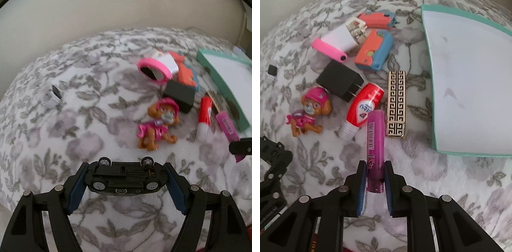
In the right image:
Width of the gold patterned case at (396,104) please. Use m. 0.019 metres
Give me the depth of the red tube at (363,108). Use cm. 14.1 centimetres
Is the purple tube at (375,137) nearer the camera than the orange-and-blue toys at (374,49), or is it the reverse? The purple tube
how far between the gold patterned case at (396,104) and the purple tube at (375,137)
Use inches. 1.8 inches
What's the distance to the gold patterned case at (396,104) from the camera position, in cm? 13.8 centimetres
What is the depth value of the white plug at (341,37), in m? 0.141 metres
